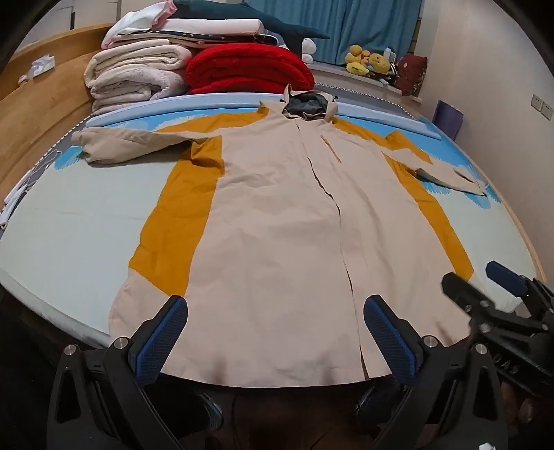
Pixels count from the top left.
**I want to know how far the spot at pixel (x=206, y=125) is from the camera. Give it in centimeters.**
About 53.1 cm.

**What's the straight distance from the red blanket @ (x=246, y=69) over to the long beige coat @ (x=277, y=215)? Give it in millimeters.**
About 766 mm.

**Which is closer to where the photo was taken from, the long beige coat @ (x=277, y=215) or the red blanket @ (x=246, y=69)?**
The long beige coat.

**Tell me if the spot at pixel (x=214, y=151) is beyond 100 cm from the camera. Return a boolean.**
False

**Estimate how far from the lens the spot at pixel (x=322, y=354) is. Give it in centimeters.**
About 20.2 cm.

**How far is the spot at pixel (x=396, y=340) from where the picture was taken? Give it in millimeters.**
About 70 mm.

